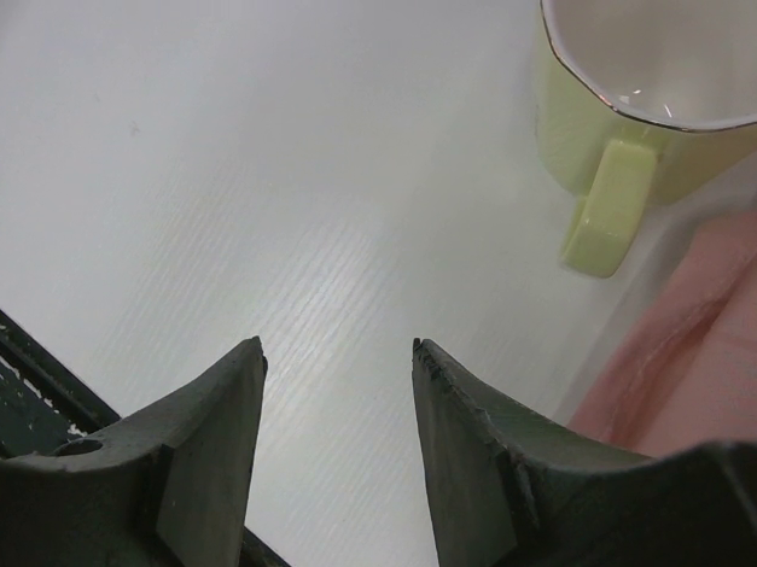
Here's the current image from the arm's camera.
Query: Hand placement for shoving the yellow-green china mug at (676, 81) toward the gripper: right or left side of it, from the camera's view?
Result: Right
Query: To drag the yellow-green china mug at (676, 81) toward the middle of the image, which side of it do you hold, left or right?
Result: Left
